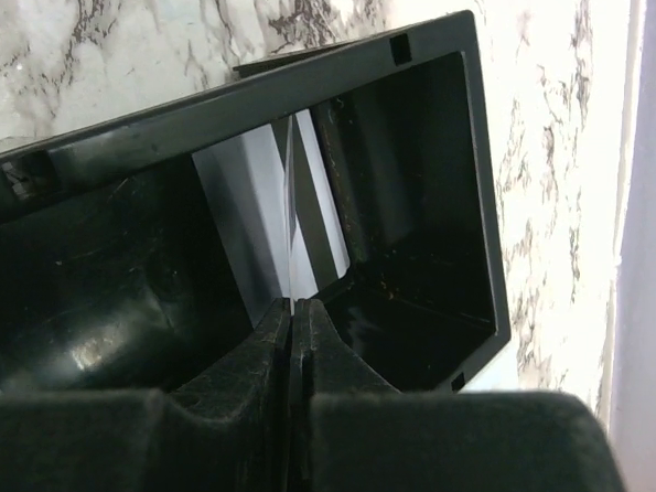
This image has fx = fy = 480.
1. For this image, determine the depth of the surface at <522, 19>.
28.9 cm.
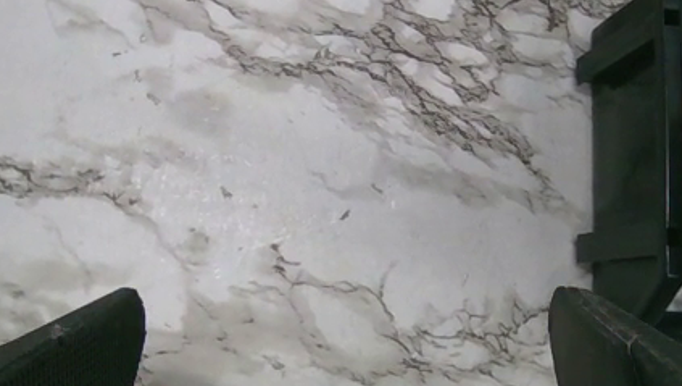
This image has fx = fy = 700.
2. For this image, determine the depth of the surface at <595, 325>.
11.8 cm.
